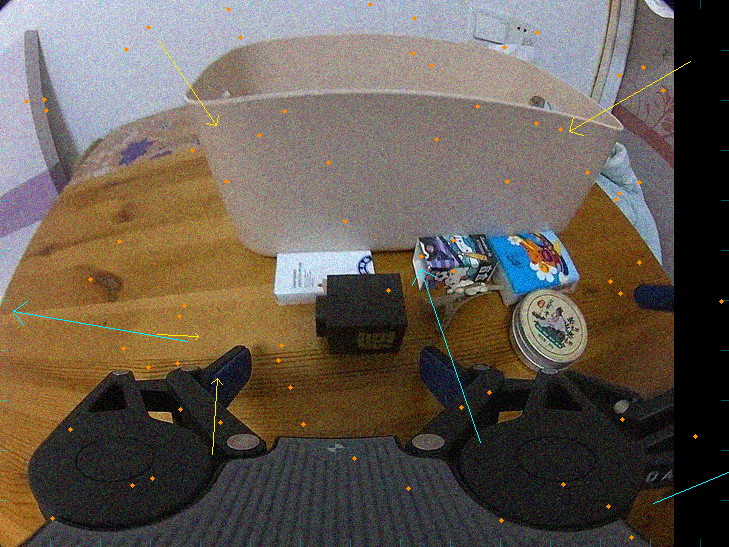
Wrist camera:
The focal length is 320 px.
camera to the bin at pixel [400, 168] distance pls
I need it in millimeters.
approx. 146 mm
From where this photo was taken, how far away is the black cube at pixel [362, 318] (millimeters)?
approx. 149 mm
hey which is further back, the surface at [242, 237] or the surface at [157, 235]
the surface at [157, 235]
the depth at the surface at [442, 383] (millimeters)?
approx. 113 mm
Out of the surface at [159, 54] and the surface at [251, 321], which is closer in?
the surface at [251, 321]
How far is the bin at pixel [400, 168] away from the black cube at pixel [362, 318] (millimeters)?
approx. 75 mm
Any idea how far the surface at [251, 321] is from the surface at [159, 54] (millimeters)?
approx. 502 mm
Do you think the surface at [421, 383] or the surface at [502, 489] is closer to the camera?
the surface at [502, 489]
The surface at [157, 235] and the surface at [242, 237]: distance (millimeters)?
approx. 102 mm
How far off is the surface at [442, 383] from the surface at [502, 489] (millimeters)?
approx. 72 mm
